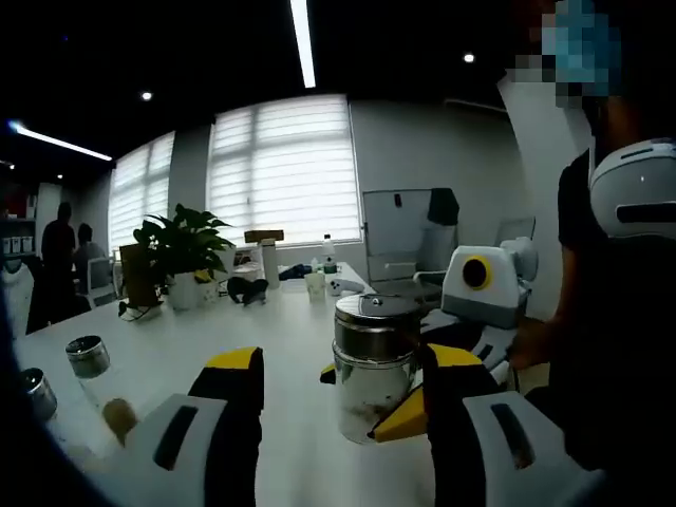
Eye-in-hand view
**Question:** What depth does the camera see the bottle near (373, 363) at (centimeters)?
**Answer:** about 8.9 centimeters

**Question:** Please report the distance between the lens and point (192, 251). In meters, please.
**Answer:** about 0.622 meters

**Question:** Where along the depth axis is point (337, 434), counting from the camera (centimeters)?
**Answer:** about 17.1 centimeters

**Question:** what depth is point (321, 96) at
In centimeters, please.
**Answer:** about 216.9 centimeters

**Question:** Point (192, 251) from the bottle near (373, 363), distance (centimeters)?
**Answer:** about 75.0 centimeters

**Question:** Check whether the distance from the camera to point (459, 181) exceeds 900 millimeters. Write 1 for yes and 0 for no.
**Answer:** 1

